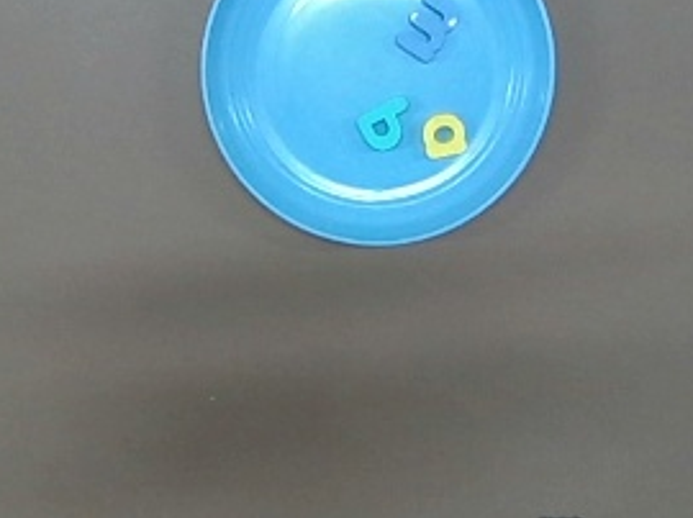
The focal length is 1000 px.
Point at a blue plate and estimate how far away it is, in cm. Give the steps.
Pixel: (296, 50)
Edges: (201, 69), (555, 69)
Apparent size = 555 − 201 = 354 px
Real size ≈ 19.7 cm
Distance = focal length × real size / apparent size = 1000 × 19.7 / 354 = 55.6 cm
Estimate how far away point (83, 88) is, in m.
0.580
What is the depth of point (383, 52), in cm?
57.1
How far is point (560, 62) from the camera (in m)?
0.577
